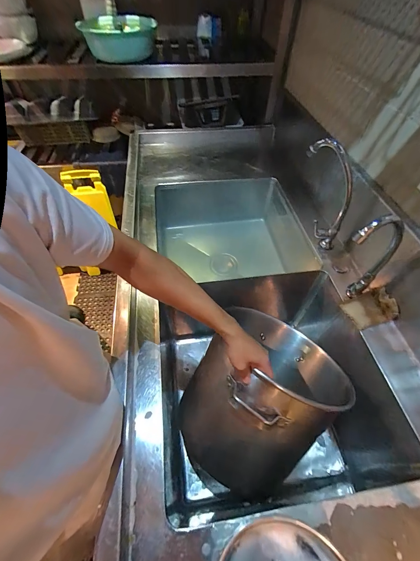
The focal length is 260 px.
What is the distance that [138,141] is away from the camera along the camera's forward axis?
1199mm

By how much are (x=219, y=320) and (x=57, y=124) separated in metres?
1.696

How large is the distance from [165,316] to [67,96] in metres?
1.358

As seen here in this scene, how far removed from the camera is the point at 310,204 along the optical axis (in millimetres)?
1022

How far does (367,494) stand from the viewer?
1.528 ft

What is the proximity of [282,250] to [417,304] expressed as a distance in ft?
1.579

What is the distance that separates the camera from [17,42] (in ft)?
3.825

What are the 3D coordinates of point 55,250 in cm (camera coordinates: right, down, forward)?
(-18.0, -3.4, 30.0)

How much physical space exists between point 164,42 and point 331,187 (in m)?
1.271

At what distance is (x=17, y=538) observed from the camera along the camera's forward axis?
8.41 inches

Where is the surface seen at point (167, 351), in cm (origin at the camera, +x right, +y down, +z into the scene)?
(-15.8, 26.6, 96.2)

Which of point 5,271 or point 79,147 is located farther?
point 79,147

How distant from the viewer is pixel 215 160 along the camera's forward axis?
1168 mm

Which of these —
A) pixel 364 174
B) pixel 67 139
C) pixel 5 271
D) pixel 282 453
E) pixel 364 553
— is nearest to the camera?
pixel 5 271

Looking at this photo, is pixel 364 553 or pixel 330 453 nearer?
pixel 364 553

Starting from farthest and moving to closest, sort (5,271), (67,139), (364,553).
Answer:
(67,139)
(364,553)
(5,271)

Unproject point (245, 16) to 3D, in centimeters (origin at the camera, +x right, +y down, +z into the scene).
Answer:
(17.8, -131.1, 128.1)

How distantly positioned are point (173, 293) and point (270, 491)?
489 millimetres

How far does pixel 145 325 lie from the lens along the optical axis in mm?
653

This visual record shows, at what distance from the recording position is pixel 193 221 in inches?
43.01

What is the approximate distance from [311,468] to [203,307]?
672 mm

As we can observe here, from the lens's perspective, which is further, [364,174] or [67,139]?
[67,139]

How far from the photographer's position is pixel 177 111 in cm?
158.5
